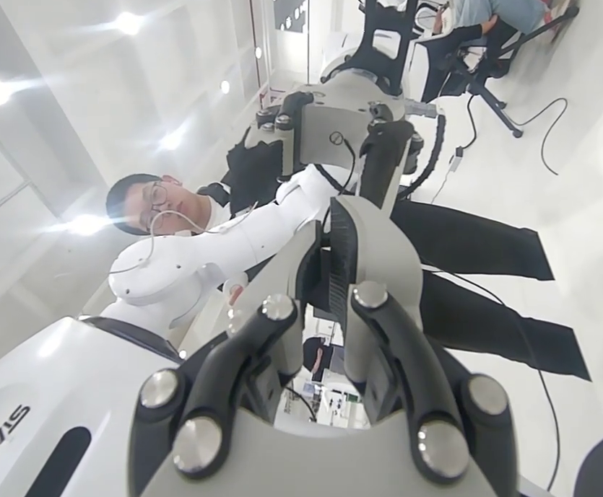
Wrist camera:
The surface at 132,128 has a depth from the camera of 13.8 ft.
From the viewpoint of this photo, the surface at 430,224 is 2.7 ft away.
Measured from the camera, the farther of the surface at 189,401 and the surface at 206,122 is the surface at 206,122.
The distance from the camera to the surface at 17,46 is 10.1 ft.
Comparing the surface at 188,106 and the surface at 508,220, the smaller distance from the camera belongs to the surface at 508,220.
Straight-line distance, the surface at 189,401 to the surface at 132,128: 16.2 ft.
